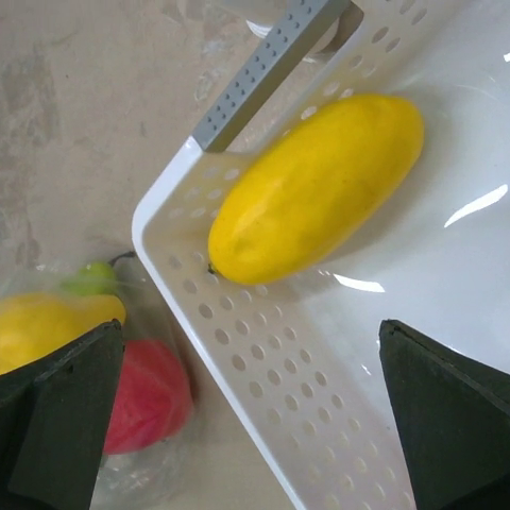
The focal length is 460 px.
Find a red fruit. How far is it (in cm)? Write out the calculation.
Pixel: (153, 398)
Edges: (143, 448), (165, 345)
Size in the image = √((165 - 143)² + (448 - 345)²) = 105 px
Physical size ≈ 6.7 cm
Distance from the camera = focal length · physical size / size in the image = 460 · 6.7 / 105 = 29.4 cm
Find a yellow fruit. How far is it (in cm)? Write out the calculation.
Pixel: (332, 170)
Edges: (224, 277), (402, 99)
Size in the image = √((402 - 224)² + (277 - 99)²) = 252 px
Physical size ≈ 11.4 cm
Distance from the camera = focal length · physical size / size in the image = 460 · 11.4 / 252 = 20.8 cm
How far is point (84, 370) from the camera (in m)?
0.116
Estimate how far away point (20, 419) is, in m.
0.085
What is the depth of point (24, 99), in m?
0.399
